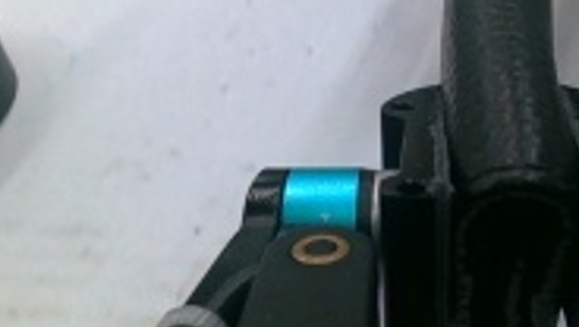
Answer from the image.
depth to the wallet at pixel (498,45) = 3.7 inches
range to the point at (149,149) = 11.0 inches
the point at (483,268) camera distance = 3.2 inches
the point at (23,152) camera distance = 11.5 inches
the point at (505,319) distance to camera = 3.3 inches
the point at (259,114) camera distance = 11.1 inches
